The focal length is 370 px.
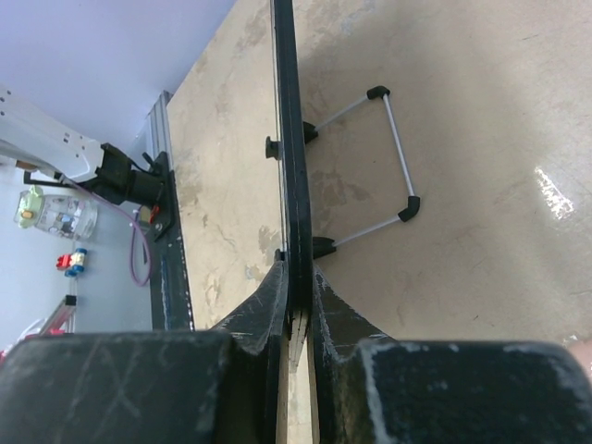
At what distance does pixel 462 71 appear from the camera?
328mm

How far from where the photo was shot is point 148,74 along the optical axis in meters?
0.82

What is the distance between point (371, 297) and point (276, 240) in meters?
0.16

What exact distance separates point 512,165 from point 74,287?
1094 millimetres

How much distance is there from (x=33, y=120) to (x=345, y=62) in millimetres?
439

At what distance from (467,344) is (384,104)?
0.38 meters

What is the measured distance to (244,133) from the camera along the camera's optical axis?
0.57 m

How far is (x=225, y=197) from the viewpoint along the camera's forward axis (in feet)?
1.86

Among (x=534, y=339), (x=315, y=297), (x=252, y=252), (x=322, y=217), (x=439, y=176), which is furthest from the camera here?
(x=252, y=252)

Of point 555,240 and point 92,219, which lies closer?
point 555,240

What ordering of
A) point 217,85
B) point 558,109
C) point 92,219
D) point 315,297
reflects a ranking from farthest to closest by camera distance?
1. point 92,219
2. point 217,85
3. point 558,109
4. point 315,297

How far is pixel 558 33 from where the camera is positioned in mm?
278

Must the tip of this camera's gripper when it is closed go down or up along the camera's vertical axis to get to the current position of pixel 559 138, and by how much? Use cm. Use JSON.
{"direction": "up", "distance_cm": 8.3}

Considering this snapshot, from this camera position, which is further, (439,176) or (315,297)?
(439,176)

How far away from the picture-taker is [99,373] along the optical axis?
32 millimetres

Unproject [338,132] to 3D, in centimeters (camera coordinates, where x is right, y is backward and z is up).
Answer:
(4.0, -42.4, 11.1)

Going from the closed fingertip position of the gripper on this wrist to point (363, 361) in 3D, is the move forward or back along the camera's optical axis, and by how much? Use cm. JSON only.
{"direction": "back", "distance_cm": 11.7}

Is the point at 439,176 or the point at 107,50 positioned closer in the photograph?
the point at 439,176

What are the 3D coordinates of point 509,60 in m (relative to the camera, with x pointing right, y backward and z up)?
(0.172, -0.300, 0.140)

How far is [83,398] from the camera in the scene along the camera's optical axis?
1.22 inches

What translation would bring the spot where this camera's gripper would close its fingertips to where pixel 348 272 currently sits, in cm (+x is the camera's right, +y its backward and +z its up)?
(4.6, -21.8, -2.7)

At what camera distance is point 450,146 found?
32.0 cm

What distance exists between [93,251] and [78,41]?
1.640 feet

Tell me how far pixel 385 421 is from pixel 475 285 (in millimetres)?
280

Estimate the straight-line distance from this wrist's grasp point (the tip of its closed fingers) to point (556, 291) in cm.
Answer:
19.6

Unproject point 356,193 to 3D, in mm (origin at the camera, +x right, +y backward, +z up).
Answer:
(56, -383, 36)

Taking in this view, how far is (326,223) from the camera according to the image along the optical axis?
15.91 inches
